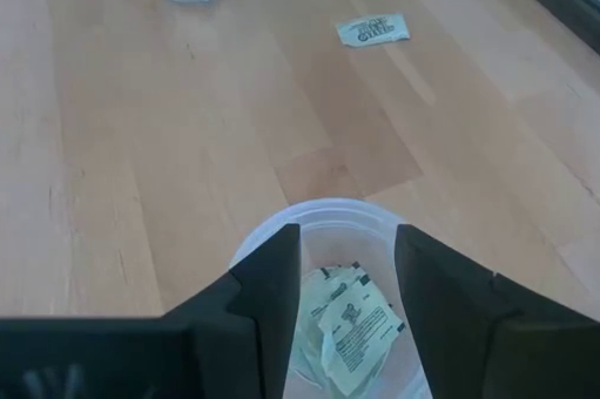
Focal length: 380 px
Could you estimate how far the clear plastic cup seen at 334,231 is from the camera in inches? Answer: 8.1 inches
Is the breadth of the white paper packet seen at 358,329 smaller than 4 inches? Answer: yes
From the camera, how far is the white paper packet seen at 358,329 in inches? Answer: 7.9 inches
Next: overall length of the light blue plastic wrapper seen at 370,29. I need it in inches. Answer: 2.3 inches
